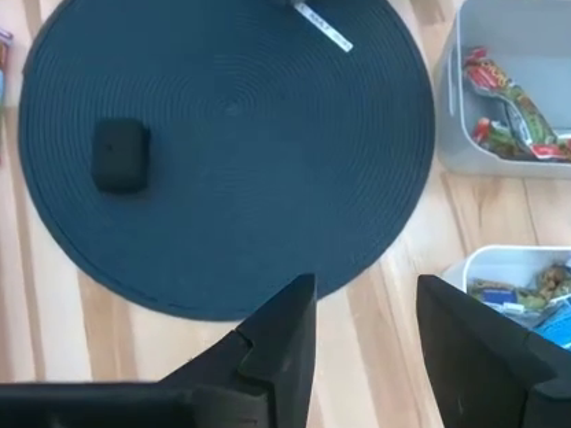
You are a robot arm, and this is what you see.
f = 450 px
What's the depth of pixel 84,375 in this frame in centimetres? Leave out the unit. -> 38.0
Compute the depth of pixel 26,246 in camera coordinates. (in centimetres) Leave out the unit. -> 40.0
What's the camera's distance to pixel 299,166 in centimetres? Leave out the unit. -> 40.7
